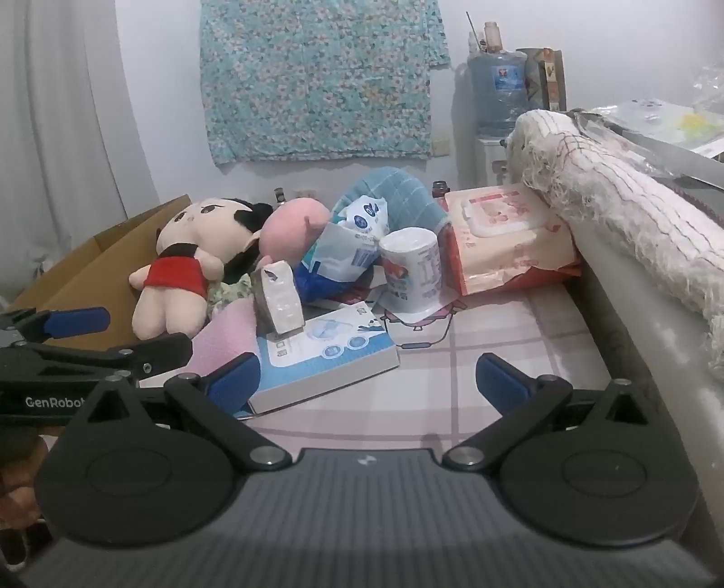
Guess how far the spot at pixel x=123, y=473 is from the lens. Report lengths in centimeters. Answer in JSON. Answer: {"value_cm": 4.6}
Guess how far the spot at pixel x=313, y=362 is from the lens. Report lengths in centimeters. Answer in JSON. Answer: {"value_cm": 23.9}
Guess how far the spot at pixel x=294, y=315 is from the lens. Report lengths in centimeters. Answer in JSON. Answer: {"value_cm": 26.6}
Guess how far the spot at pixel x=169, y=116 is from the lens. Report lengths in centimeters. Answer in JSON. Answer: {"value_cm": 136.6}
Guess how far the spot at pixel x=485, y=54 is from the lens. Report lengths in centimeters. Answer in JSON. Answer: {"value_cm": 113.9}
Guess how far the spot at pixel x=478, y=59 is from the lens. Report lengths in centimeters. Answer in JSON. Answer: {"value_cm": 114.8}
